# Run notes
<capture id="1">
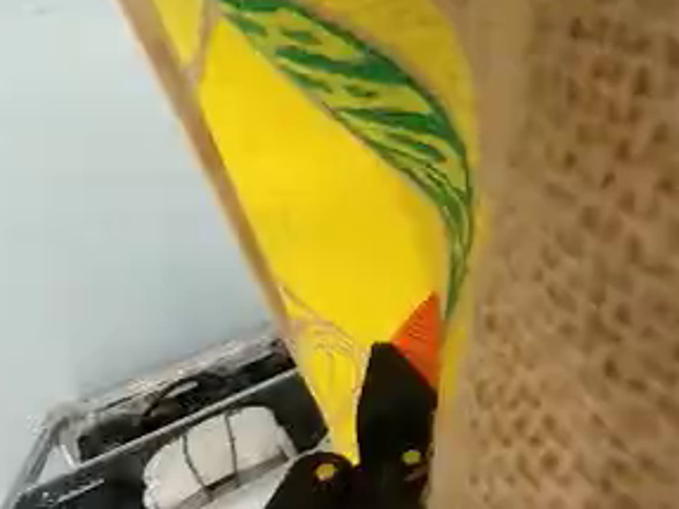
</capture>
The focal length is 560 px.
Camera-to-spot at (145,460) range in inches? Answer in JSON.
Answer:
{"value_in": 30.2}
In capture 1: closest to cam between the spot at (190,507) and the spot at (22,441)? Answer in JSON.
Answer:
{"value": "spot at (190,507)"}
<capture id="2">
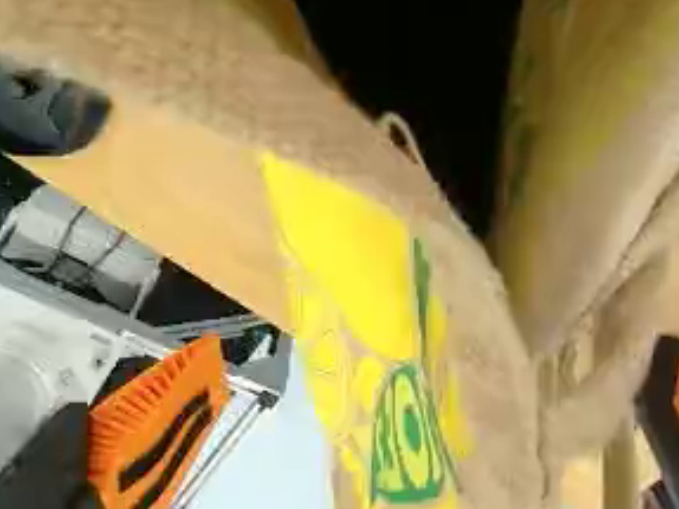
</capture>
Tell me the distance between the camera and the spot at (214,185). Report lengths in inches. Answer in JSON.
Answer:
{"value_in": 15.8}
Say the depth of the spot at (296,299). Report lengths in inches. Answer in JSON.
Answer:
{"value_in": 14.2}
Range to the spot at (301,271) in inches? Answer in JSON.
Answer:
{"value_in": 13.3}
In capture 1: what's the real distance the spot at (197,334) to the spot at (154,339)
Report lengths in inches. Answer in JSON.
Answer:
{"value_in": 2.8}
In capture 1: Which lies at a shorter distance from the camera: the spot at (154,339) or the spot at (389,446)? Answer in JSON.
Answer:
{"value": "spot at (389,446)"}
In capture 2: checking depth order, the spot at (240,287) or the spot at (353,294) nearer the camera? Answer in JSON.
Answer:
{"value": "spot at (353,294)"}
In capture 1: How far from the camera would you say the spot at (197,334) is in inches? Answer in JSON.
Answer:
{"value_in": 45.0}
